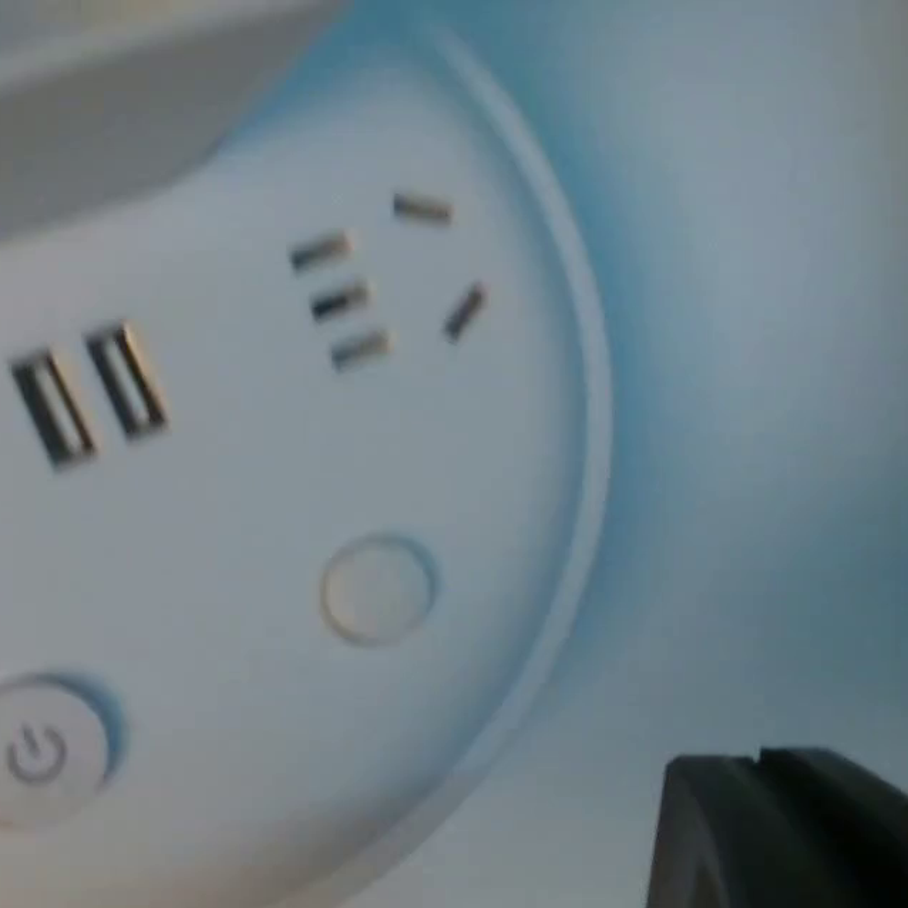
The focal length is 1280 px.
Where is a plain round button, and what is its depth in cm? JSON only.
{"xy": [380, 588], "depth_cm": 14.7}
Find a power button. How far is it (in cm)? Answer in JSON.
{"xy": [32, 752], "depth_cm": 13.4}
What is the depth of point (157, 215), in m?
0.143
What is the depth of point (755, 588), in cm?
19.9
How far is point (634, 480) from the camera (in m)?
0.194
